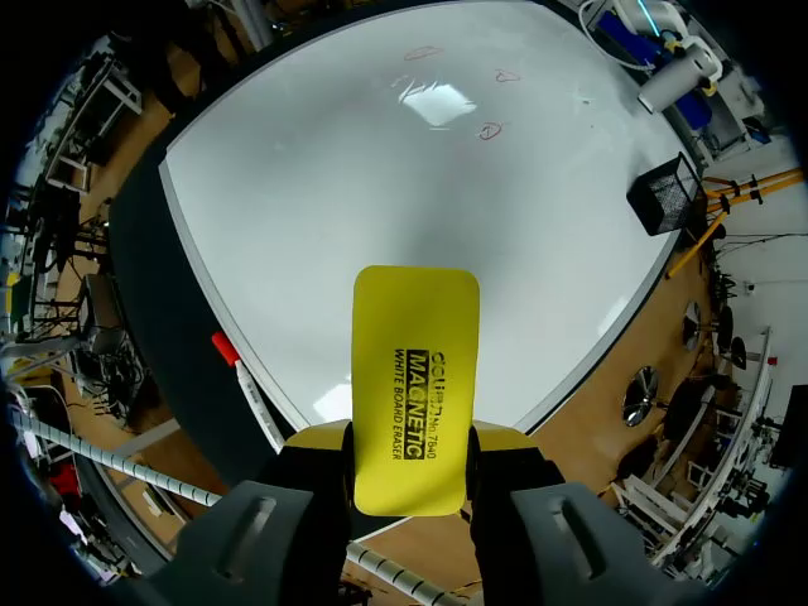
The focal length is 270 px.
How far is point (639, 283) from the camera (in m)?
0.248
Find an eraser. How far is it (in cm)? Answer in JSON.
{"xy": [413, 385], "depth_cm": 8.8}
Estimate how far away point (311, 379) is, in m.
0.228
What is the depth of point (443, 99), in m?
0.234
